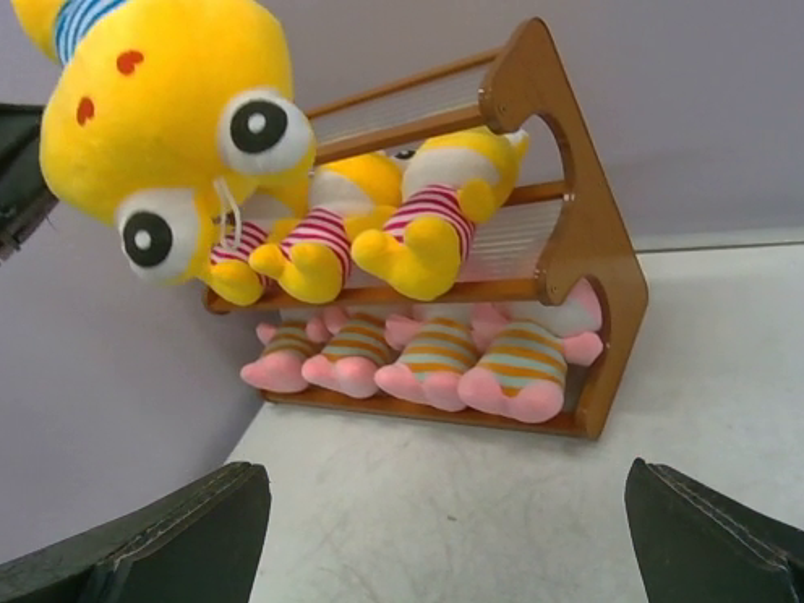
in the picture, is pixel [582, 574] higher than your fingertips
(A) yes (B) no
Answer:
(B) no
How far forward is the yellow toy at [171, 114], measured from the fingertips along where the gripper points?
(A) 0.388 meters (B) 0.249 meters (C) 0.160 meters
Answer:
(C) 0.160 meters
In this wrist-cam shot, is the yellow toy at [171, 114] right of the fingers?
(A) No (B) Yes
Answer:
(A) No
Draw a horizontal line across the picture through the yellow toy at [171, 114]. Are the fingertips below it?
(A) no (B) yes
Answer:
(B) yes
